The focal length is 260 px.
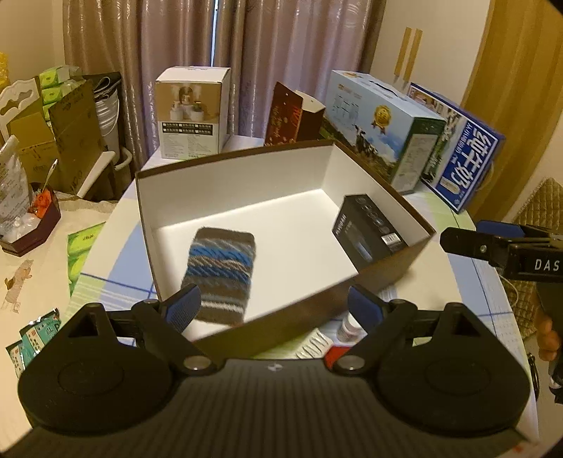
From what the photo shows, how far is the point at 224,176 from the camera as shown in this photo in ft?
1.304

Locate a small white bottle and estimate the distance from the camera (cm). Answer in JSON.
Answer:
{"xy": [348, 326], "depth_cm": 29.6}

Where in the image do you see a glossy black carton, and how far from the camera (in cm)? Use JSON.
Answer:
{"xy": [369, 230], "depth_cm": 35.8}

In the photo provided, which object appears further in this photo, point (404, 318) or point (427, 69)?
point (427, 69)

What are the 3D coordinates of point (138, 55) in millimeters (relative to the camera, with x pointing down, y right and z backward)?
(-924, -754, -1080)

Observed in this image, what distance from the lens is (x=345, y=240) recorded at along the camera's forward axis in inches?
16.31

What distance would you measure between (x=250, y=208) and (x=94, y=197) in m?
1.010

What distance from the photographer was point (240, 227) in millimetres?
431

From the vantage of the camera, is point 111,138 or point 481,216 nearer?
point 481,216

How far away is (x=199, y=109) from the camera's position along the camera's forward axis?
1.511ft

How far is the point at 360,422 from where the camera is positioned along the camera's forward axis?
0.129 ft

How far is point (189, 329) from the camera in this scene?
0.963ft

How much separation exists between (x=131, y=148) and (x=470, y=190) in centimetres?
172.3

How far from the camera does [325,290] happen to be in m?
0.232

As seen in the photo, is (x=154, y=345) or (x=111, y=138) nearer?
(x=154, y=345)

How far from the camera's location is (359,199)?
396 millimetres

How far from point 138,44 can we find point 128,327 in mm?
1552

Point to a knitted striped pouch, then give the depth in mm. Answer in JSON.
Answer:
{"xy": [220, 273], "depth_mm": 336}

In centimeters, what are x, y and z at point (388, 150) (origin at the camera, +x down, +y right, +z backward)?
(-14.4, 22.5, -47.2)

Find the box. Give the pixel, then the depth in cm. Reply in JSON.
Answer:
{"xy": [299, 313], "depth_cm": 24.1}

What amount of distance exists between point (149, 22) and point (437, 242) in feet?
5.106
